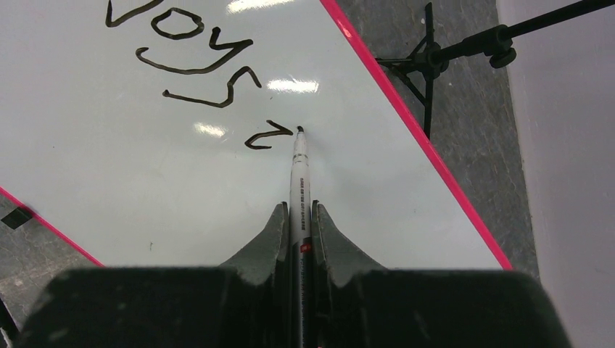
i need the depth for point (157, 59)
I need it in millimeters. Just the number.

182

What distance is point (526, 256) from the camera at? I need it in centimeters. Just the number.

55.8

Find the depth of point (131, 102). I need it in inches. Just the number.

7.8

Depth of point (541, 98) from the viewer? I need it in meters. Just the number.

0.497

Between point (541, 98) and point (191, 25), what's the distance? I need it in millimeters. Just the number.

549

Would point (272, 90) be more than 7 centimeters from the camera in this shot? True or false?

true

